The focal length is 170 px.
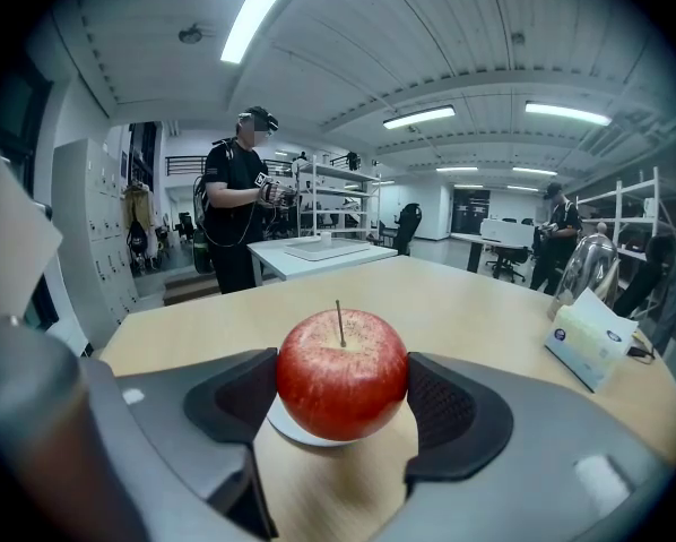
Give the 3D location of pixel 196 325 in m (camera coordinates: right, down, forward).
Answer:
(-0.275, 0.106, 0.270)

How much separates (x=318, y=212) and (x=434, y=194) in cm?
415.9

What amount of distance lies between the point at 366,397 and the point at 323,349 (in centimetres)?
2.9

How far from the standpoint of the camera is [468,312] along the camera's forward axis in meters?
0.30

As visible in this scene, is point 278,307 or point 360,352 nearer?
point 360,352

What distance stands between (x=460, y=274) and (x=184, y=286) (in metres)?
2.87

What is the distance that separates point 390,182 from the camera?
17.488ft

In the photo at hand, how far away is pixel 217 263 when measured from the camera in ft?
3.20

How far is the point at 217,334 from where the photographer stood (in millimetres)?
253

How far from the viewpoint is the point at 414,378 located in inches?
2.85

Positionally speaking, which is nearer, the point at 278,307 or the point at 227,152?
the point at 278,307

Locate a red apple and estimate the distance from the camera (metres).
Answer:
(344, 372), 0.067 metres

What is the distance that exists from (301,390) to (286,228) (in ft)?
13.59

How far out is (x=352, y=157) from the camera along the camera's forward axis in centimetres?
659.0

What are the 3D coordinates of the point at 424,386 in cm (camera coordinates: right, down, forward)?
(4.0, 5.4, 6.5)

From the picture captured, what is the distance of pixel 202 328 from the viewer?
262 millimetres

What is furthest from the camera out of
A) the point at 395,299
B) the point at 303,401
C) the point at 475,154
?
the point at 475,154

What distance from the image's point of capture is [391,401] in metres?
0.07

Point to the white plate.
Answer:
(300, 430)
